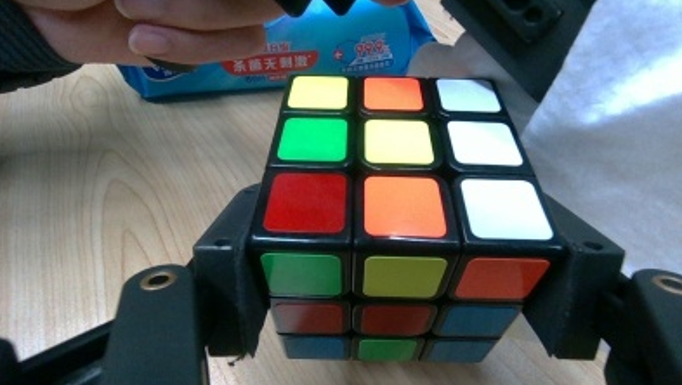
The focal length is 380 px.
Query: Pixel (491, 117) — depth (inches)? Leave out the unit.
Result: 3.4
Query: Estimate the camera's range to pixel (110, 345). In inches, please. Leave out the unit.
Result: 2.1
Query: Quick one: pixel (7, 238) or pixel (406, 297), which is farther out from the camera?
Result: pixel (7, 238)
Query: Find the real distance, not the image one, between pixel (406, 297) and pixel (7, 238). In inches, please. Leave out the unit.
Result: 7.5
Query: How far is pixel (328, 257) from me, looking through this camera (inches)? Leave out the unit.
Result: 2.7
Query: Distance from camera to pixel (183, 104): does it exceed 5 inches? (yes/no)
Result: yes
